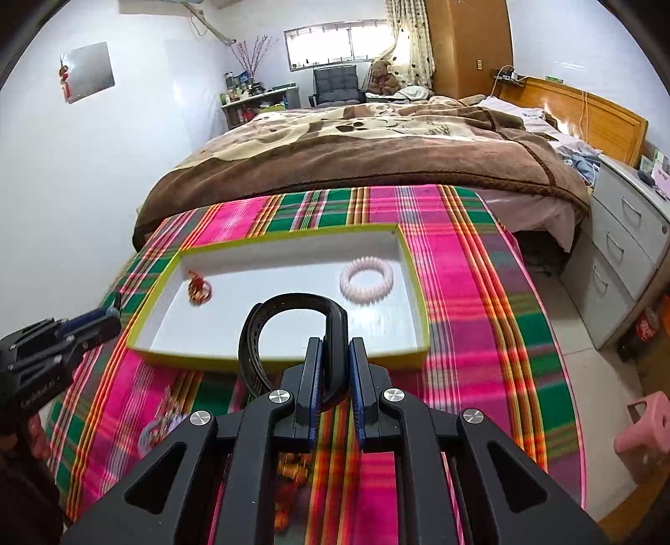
(1) The spot at pixel x=254, y=96 is how far from the camera?
[a] 204.3 cm
[b] 134.4 cm
Solution: [a] 204.3 cm
(2) Now determine: the spot at pixel x=202, y=413 or the spot at pixel x=233, y=335, which is farther from the camera?
[a] the spot at pixel x=233, y=335
[b] the spot at pixel x=202, y=413
Solution: [a] the spot at pixel x=233, y=335
(3) Which is farther away in this picture, the spot at pixel x=280, y=434 or the spot at pixel x=387, y=496?
[a] the spot at pixel x=387, y=496
[b] the spot at pixel x=280, y=434
Solution: [a] the spot at pixel x=387, y=496
(4) Which of the spot at pixel x=171, y=408 and the spot at pixel x=251, y=350 is the camera farther from?
[a] the spot at pixel x=251, y=350
[b] the spot at pixel x=171, y=408
Solution: [b] the spot at pixel x=171, y=408
(5) How far is the spot at pixel x=233, y=335 to the spot at pixel x=254, y=96?
[a] 519.5 cm
[b] 985.4 cm
[c] 273.9 cm
Solution: [c] 273.9 cm
(6) Next, the distance between the spot at pixel x=280, y=434 and the spot at pixel x=171, y=408.
[a] 39.6 cm
[b] 26.1 cm
[c] 60.0 cm
[d] 17.3 cm
Solution: [d] 17.3 cm
